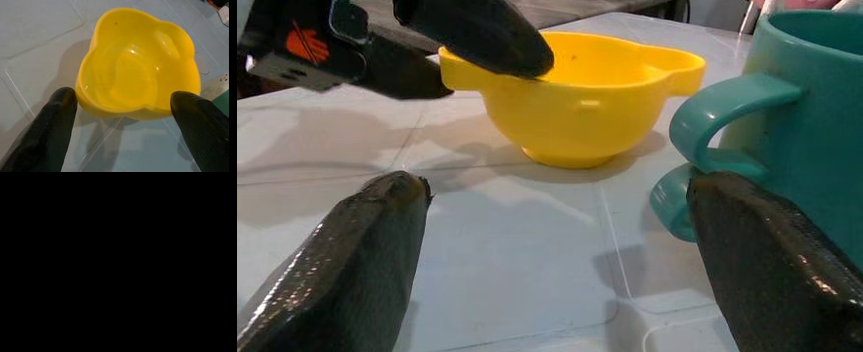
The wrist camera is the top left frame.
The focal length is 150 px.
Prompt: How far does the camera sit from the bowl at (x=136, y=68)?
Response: Approximately 17 centimetres

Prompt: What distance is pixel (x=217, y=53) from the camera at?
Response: Approximately 33 centimetres

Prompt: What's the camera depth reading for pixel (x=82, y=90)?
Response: Approximately 9 centimetres

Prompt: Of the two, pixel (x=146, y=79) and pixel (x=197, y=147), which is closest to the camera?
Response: Pixel (x=197, y=147)

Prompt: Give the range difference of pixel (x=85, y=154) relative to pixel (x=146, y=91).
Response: Approximately -3 centimetres

